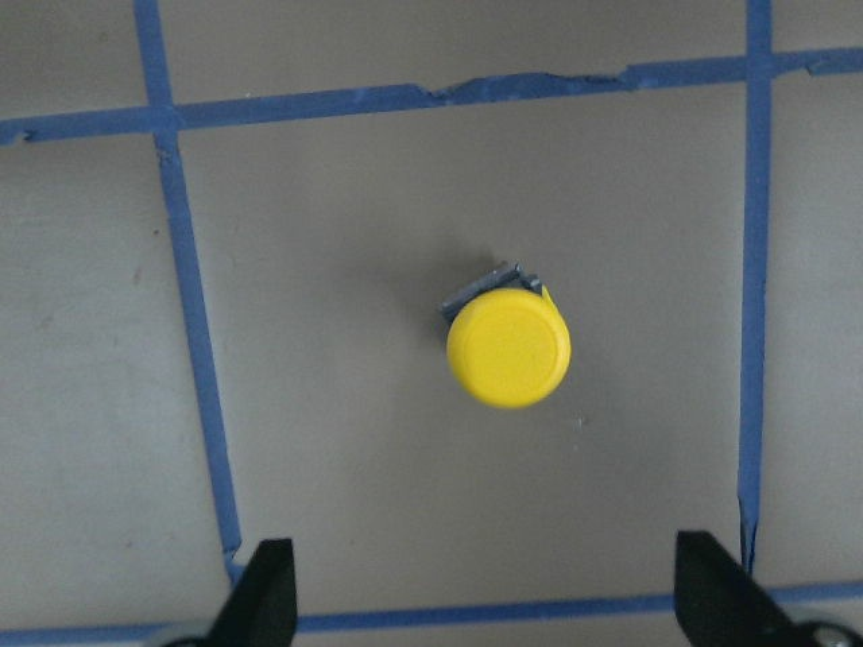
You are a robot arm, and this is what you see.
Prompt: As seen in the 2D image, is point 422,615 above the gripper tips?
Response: No.

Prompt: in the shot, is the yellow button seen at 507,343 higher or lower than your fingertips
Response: In the shot, the yellow button seen at 507,343 appears higher than the fingertips.

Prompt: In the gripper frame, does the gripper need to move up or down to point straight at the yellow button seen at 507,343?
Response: It's up in the gripper's frame.

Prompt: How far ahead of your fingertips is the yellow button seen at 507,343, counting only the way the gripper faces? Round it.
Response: 5 centimetres ahead.

